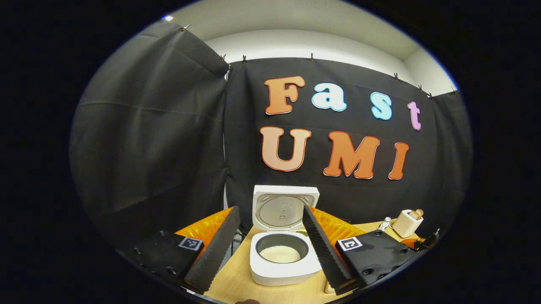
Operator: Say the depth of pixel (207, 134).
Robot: Estimated at 0.775 m.
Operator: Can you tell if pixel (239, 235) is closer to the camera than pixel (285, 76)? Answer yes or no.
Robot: No
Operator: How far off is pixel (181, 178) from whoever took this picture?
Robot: Roughly 0.572 m.
